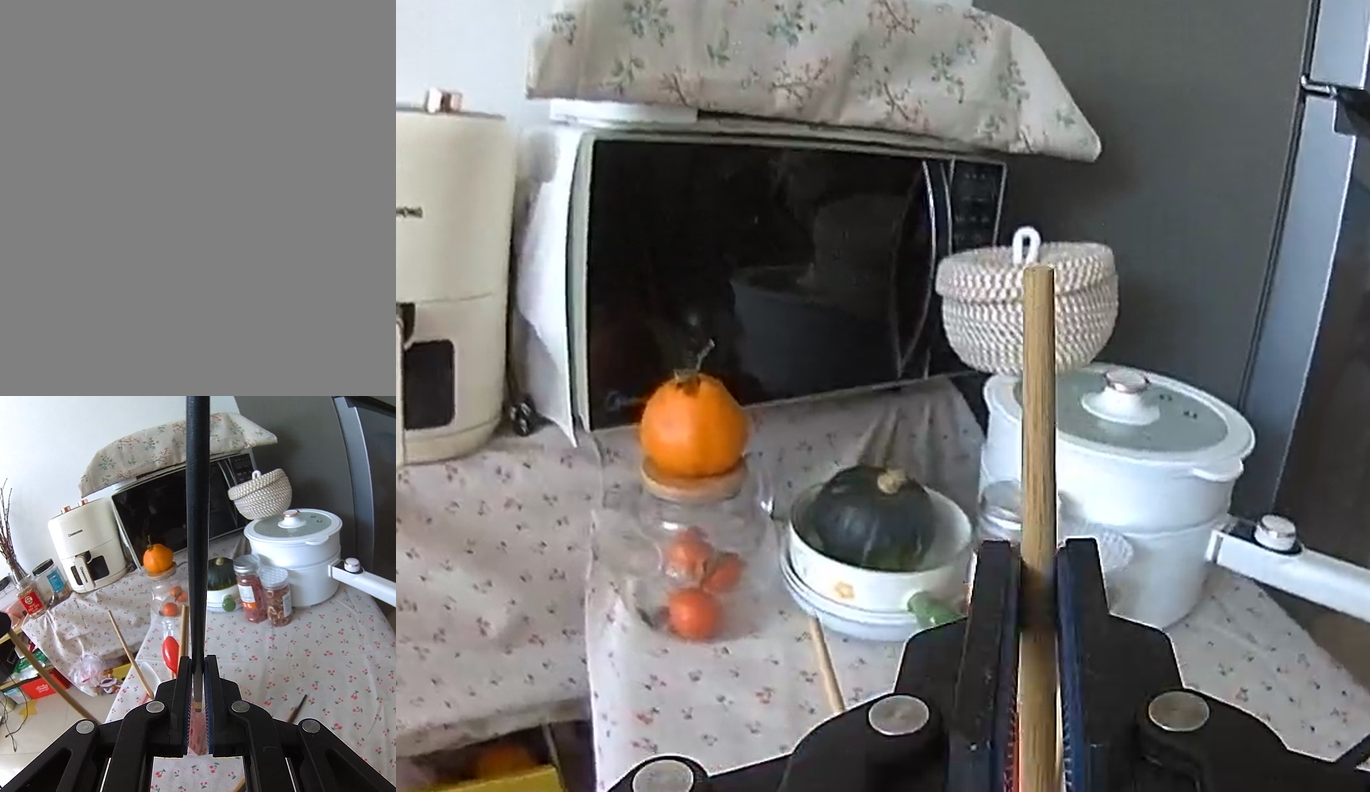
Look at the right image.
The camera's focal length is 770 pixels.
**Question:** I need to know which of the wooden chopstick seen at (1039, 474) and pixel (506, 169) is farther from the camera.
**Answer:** pixel (506, 169)

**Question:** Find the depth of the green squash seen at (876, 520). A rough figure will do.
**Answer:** 60 cm

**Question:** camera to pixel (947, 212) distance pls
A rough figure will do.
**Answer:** 75 cm

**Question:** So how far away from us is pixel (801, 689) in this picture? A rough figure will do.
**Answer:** 53 cm

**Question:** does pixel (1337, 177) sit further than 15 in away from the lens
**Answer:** yes

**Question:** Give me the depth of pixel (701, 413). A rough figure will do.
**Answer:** 54 cm

